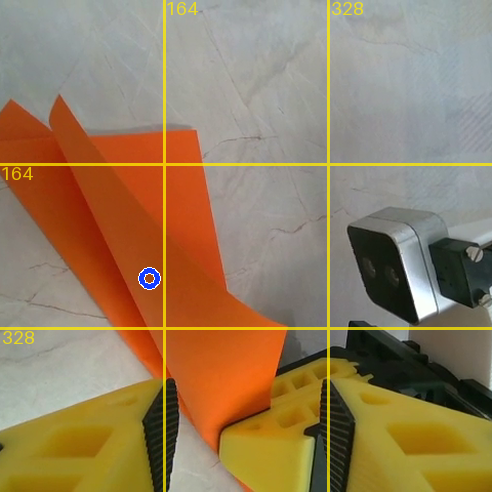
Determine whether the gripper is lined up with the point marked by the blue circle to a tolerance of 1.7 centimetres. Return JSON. {"estimate": false}
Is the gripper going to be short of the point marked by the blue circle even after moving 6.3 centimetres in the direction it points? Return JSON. {"estimate": false}
